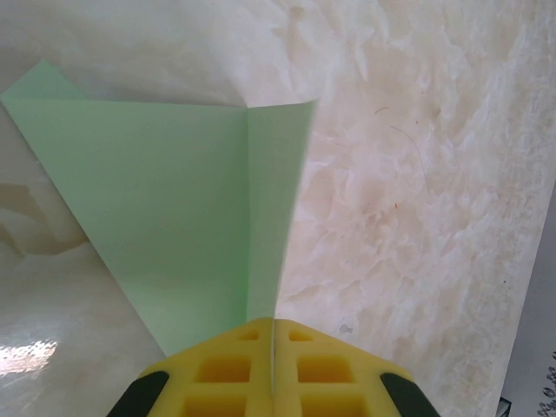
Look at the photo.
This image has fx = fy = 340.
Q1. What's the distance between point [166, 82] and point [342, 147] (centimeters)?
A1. 9.4 centimeters

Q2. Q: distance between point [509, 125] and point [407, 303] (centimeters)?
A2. 20.6 centimeters

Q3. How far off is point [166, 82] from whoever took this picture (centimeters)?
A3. 11.1 centimeters

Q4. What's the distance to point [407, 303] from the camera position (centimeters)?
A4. 25.2 centimeters

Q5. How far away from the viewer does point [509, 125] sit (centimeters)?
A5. 31.9 centimeters

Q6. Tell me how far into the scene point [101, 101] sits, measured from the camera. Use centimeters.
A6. 10.0 centimeters

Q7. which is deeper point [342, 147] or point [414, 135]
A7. point [414, 135]

